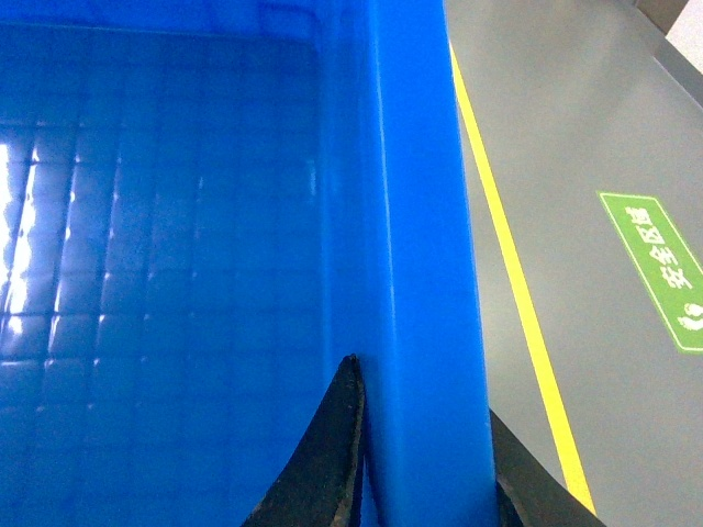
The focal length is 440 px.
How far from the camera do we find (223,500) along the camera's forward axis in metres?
0.197

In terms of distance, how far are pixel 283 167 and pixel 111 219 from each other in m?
0.092

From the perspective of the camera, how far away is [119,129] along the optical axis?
0.235 meters

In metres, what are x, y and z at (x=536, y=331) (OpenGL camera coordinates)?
(0.525, -0.176, -1.305)

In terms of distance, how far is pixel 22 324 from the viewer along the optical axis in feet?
0.677

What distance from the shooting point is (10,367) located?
0.659 feet

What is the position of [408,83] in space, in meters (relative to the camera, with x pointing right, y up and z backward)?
(0.009, 0.035, -0.081)

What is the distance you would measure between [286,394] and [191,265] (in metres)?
0.081

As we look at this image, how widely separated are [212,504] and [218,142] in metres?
0.181

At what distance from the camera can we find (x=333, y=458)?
0.213 feet

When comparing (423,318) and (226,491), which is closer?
(423,318)

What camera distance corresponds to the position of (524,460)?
0.215ft

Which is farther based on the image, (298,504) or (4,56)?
(4,56)

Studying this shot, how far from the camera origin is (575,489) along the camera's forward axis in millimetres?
1062

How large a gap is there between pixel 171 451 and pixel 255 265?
0.313 feet

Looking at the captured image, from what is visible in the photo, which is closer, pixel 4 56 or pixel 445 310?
pixel 445 310

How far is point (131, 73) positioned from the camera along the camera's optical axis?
0.241 m

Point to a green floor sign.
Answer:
(659, 269)
